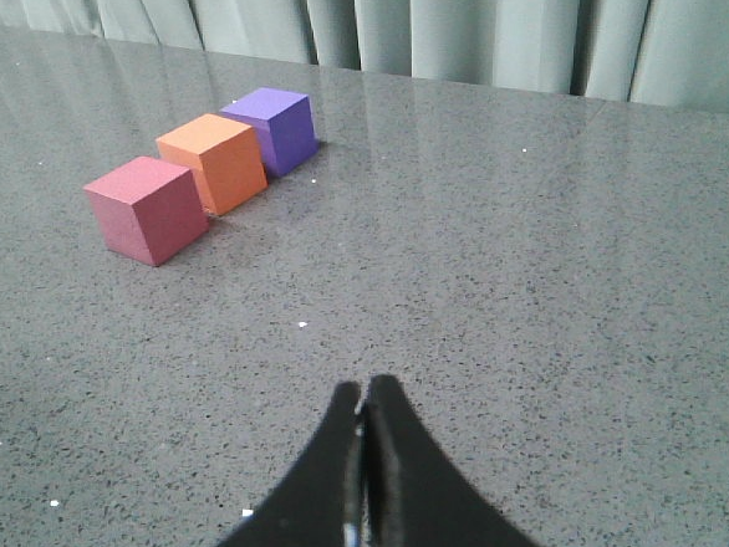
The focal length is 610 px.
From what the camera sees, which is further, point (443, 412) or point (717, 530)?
point (443, 412)

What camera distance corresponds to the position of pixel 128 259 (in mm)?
495

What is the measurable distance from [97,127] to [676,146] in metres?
0.623

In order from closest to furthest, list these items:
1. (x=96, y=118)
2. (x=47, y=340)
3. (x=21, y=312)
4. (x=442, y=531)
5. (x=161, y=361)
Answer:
(x=442, y=531) < (x=161, y=361) < (x=47, y=340) < (x=21, y=312) < (x=96, y=118)

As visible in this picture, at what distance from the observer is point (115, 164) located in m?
0.640

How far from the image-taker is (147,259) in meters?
0.480

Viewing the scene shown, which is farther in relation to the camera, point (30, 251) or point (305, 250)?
point (30, 251)

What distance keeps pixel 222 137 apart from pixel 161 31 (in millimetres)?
552

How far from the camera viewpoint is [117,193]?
462 millimetres

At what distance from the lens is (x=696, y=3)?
555 millimetres

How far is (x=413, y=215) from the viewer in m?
0.503

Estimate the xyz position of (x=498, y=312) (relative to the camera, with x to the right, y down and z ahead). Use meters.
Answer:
(0.087, 0.025, 0.400)

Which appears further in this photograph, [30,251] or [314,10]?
[314,10]

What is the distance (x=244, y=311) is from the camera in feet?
1.403

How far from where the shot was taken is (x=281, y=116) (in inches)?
21.89

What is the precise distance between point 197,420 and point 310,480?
0.294 metres

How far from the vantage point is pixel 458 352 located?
14.78 inches

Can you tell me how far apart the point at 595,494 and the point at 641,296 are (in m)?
0.154

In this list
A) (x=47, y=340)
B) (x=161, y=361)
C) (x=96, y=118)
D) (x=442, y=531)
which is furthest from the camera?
(x=96, y=118)

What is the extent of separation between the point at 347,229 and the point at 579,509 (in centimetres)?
27.8

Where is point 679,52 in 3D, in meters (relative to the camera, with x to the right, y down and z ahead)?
(0.301, -0.211, 0.585)

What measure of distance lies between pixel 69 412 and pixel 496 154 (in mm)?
409

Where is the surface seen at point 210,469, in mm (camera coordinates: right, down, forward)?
(-81, 103, 328)
